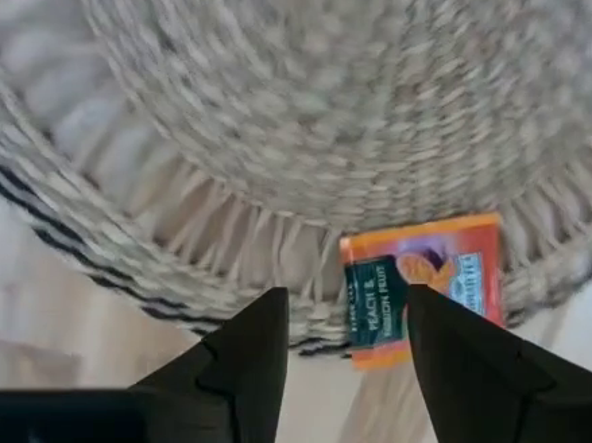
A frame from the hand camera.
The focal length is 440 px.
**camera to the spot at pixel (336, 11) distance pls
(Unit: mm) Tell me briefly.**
Seen from the camera, the spot at pixel (336, 11) lies at a depth of 175 mm.

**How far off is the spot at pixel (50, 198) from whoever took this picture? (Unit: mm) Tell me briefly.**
From where the picture was taken, the spot at pixel (50, 198) is about 176 mm away.

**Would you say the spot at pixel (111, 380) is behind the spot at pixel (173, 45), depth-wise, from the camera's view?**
yes

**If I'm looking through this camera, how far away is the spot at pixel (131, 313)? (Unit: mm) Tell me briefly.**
Looking through the camera, the spot at pixel (131, 313) is about 193 mm away.

